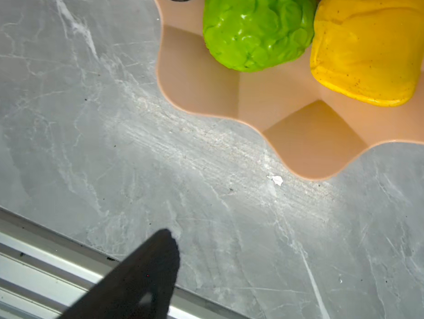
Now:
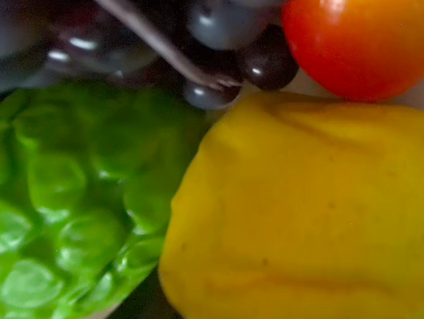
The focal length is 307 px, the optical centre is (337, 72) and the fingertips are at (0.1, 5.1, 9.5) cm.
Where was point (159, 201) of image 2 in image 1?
[311, 13]
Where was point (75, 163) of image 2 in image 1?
out of view
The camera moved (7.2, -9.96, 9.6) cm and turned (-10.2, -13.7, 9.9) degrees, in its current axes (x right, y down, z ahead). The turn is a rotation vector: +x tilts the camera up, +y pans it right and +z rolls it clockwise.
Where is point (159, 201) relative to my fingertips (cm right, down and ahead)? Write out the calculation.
Match in image 1: (311, 13)
Lens distortion: small
With the camera's turn undone = (311, 13) rotated by (10.2, 13.7, -9.9) degrees = (370, -47)
Parallax in y = -47 - 201 = -248 px
Pixels from centre = -47 - 72 = -119 px
Depth = (focal length * move down - pixels from centre * move ahead) / parallax = (307 * (-9.96) - (-119) * 9.6) / (-248) = (-3057.72 - (-1142.4)) / (-248) = -1915.32 / (-248) = 7.7 cm
Right of the camera: about -4.5 cm
Down from the camera: about 3.0 cm
From the fingertips = (right, down, depth) - fingertips = (-4.5, 3.0, 7.7) - (0.1, 5.1, 9.5) = (-4.6, -2.1, -1.8) cm
Between the fingers? no
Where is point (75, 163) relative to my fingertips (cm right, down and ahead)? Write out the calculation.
Match in image 1: out of view, so can't triangulate
Depth by eye: about 7.5 cm
Right of the camera = (x - centre x) * depth / focal length = (75 - 337) * 7.5 / 307 = -6.4 cm
Down from the camera = (y - centre y) * depth / focal length = (163 - 72) * 7.5 / 307 = 2.2 cm
From the fingertips = (right, down, depth) - fingertips = (-6.4, 2.2, 7.5) - (0.1, 5.1, 9.5) = (-6.5, -2.9, -2.0) cm
Between the fingers? no
